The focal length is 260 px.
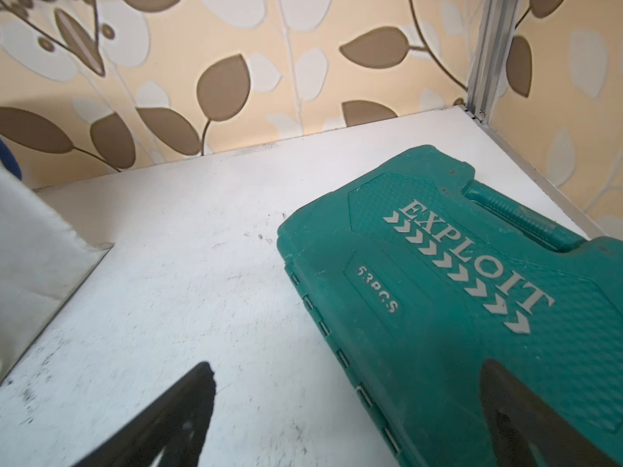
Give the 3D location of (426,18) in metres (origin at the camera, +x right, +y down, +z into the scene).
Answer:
(0.182, -0.313, 0.387)

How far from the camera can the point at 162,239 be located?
349 mm

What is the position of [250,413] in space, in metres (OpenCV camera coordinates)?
(-0.041, 0.120, 0.196)

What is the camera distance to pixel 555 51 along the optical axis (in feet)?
0.949

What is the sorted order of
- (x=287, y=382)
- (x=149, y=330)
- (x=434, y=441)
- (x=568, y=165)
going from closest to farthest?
(x=434, y=441) → (x=287, y=382) → (x=149, y=330) → (x=568, y=165)

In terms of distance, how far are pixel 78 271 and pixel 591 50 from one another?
1.987 feet

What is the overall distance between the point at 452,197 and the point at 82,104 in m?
0.553

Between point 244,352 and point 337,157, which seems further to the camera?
point 337,157

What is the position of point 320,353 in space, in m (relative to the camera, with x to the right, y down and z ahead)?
(0.009, 0.088, 0.210)

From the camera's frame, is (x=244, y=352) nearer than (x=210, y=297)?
Yes

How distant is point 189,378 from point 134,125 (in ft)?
1.675

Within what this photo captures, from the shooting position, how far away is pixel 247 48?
0.411 meters

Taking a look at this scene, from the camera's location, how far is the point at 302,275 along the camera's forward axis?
0.670 ft

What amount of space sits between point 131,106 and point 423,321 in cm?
52.5

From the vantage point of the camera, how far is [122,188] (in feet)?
1.501

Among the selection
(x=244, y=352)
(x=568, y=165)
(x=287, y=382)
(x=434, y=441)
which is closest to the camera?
(x=434, y=441)

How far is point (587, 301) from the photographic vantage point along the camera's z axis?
0.465 ft

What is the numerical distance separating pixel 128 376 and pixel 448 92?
577 mm

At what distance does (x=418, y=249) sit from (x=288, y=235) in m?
0.106

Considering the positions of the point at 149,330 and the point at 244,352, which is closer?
the point at 244,352

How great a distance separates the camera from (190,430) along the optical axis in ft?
0.296

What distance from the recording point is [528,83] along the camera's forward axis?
1.137 feet

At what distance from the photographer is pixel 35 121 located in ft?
1.526
